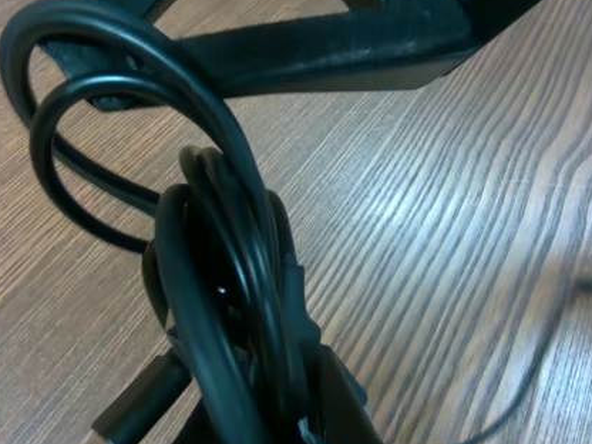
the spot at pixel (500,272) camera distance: 11 inches
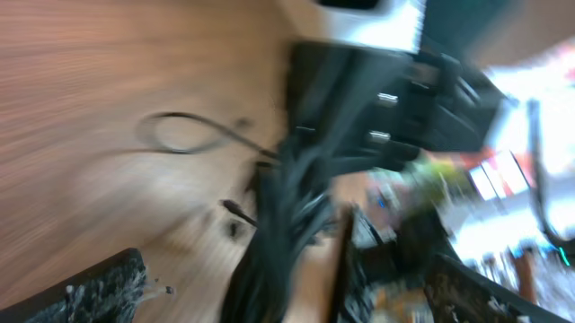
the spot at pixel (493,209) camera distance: 14 inches
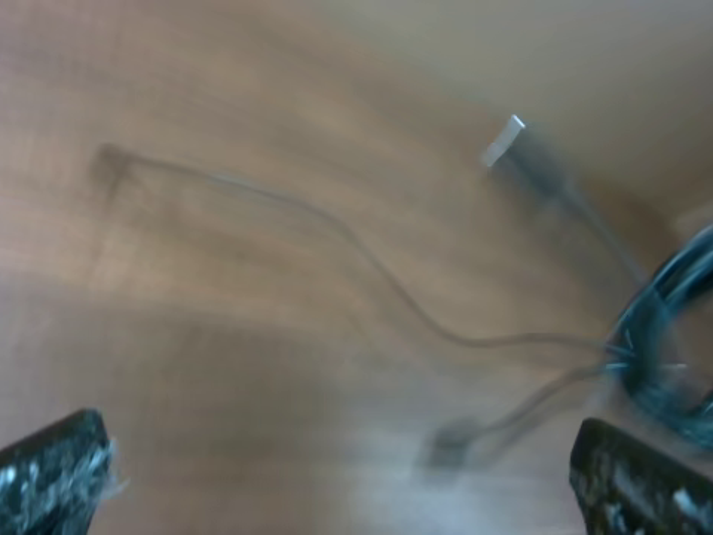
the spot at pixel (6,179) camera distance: 10 inches
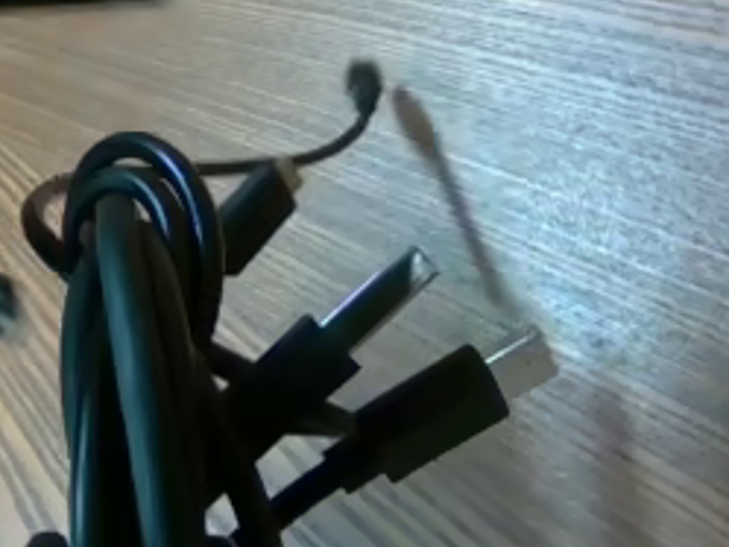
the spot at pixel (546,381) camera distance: 10 inches
